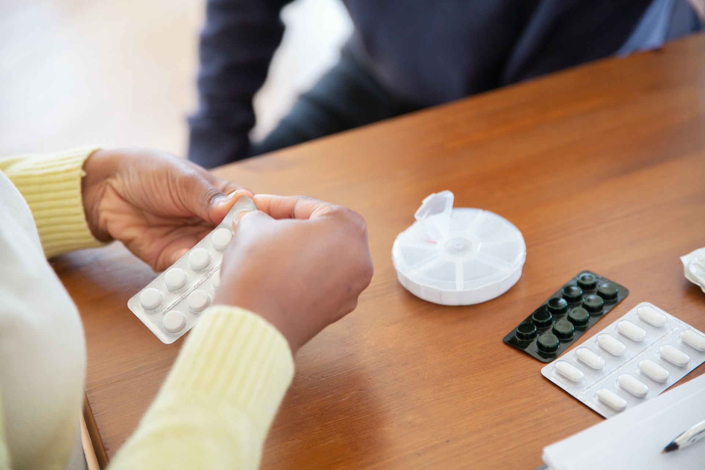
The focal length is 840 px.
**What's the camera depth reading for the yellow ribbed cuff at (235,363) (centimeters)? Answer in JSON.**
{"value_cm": 48.0}

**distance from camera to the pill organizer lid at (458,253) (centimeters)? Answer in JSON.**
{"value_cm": 62.2}

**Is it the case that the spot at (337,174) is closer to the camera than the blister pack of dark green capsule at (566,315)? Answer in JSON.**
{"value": false}

